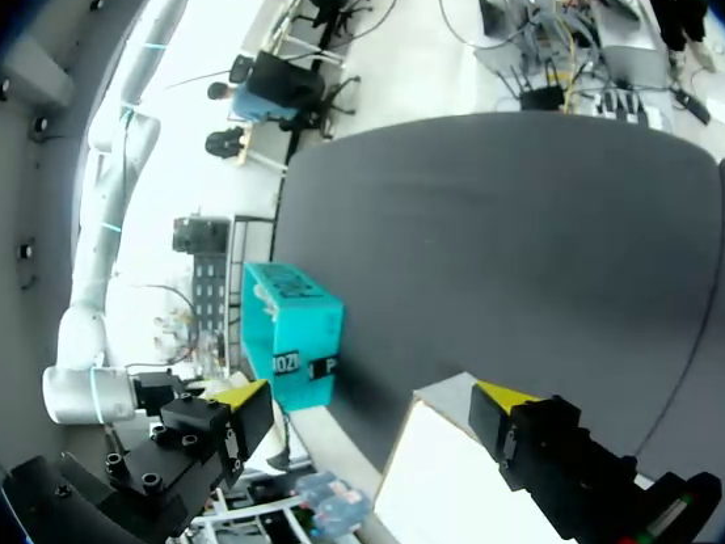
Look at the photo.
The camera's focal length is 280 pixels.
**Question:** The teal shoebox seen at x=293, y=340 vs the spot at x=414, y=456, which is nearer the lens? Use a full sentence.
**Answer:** Weighing the teal shoebox seen at x=293, y=340 against the spot at x=414, y=456 for camera distance, the nearer is the spot at x=414, y=456.

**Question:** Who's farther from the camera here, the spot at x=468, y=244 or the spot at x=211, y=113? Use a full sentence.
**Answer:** Of the spot at x=468, y=244 and the spot at x=211, y=113, the more distant from the viewpoint is the spot at x=211, y=113.

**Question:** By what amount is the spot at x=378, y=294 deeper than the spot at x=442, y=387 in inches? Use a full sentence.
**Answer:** Along the optical axis, the spot at x=378, y=294 is offset behind the spot at x=442, y=387 by 8.4 in.

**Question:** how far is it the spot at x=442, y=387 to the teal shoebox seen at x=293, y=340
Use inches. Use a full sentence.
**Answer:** The real-world distance between the spot at x=442, y=387 and the teal shoebox seen at x=293, y=340 is approximately 13.9 in.

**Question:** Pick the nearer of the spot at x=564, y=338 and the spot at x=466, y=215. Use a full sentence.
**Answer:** Of the spot at x=564, y=338 and the spot at x=466, y=215, the lower depth value goes to the spot at x=564, y=338.

